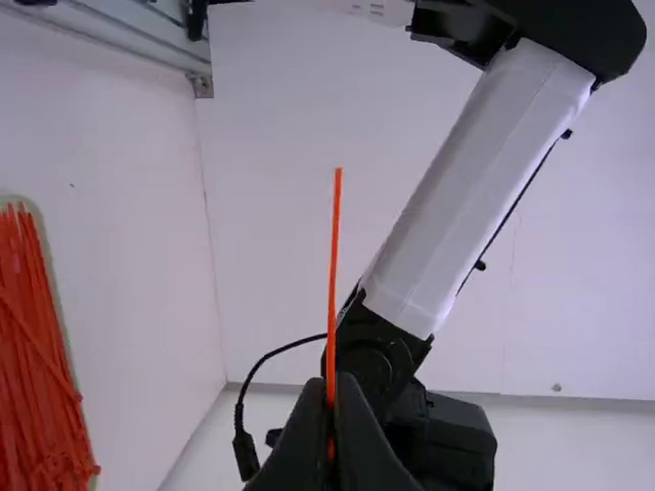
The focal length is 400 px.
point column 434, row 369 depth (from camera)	845 mm
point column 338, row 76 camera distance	716 mm
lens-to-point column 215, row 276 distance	846 mm
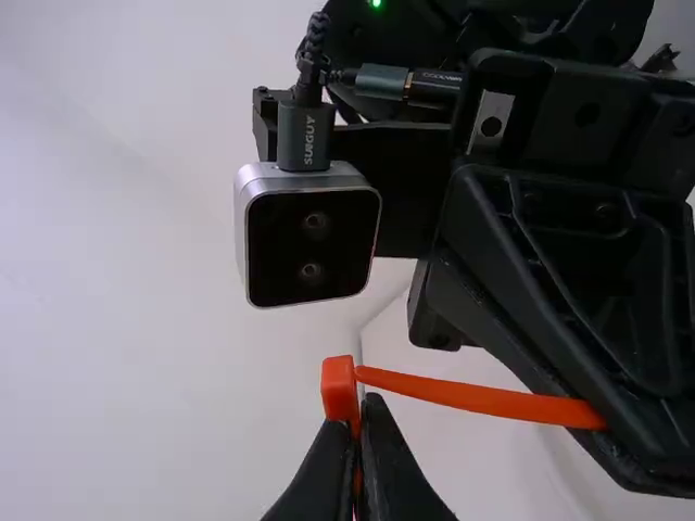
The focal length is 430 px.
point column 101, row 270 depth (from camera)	597 mm
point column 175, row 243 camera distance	776 mm
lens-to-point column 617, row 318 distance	113 mm
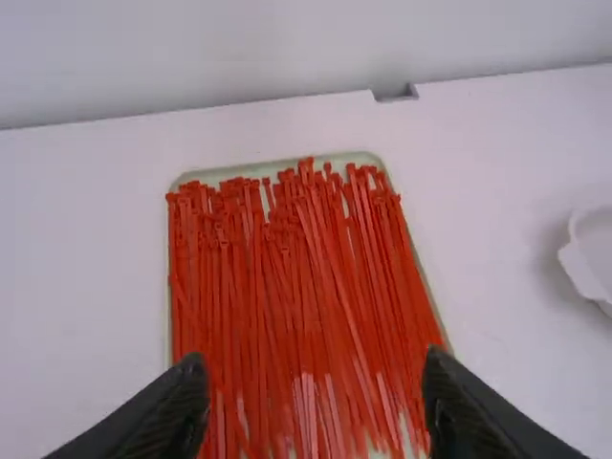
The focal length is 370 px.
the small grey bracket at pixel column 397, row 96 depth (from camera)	599 mm
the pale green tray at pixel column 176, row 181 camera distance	442 mm
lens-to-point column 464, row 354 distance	359 mm
